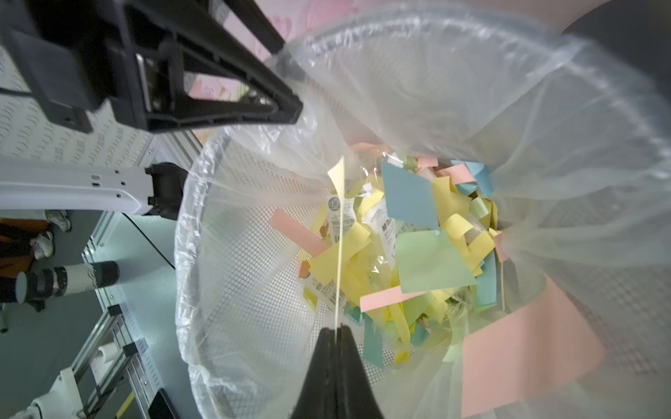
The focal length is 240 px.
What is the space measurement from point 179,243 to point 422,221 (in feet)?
0.61

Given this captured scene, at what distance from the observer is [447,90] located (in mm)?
126

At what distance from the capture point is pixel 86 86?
104mm

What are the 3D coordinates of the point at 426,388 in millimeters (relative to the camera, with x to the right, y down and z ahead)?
(64, 116, 159)

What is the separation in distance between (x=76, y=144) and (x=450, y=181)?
2.739 feet

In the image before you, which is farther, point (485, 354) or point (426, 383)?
point (426, 383)

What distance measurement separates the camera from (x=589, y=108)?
83mm

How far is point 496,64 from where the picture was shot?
0.10 metres

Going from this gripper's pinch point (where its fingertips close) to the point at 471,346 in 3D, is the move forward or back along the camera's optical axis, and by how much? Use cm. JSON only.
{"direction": "forward", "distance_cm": 5.1}

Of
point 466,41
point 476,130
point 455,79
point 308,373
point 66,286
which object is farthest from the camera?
point 66,286

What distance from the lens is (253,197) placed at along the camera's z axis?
18.6 cm

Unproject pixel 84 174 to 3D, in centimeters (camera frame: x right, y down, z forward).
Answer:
(-34.8, -4.1, 32.8)

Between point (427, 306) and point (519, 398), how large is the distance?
0.12 m

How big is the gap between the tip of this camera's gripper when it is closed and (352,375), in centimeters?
2.7

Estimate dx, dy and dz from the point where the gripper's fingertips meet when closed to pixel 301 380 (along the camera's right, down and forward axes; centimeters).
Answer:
(-2.4, 7.3, 8.3)

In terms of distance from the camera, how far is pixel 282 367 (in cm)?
17.8

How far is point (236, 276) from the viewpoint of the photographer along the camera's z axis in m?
0.18

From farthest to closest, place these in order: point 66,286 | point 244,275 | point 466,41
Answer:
point 66,286 > point 244,275 > point 466,41

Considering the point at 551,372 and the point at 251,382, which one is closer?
the point at 551,372

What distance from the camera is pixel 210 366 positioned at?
14.7cm

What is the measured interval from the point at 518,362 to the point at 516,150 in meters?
0.10

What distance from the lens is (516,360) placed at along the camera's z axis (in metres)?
0.11

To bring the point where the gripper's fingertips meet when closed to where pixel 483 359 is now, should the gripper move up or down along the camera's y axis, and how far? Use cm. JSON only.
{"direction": "down", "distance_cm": 3.1}

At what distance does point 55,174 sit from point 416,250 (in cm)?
45.4

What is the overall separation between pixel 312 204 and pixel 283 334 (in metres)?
0.11

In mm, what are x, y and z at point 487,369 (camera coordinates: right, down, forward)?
(84, 83, 127)

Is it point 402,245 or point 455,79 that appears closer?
point 455,79
